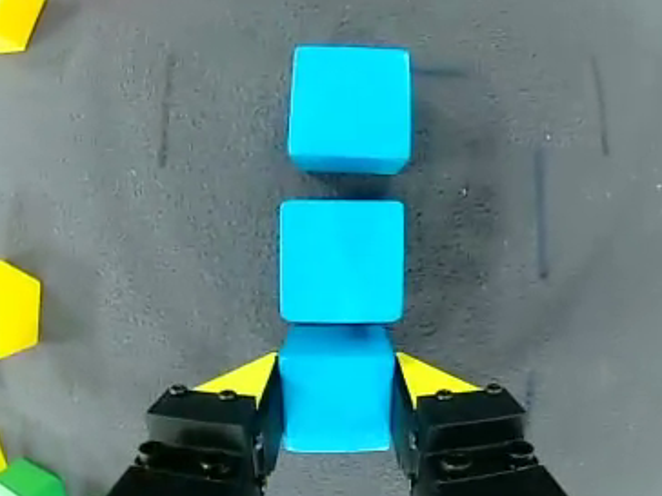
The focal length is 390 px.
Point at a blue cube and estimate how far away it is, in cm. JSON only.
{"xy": [351, 91], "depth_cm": 9.2}
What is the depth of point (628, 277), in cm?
12.2
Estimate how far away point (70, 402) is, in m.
0.121
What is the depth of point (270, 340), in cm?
12.1
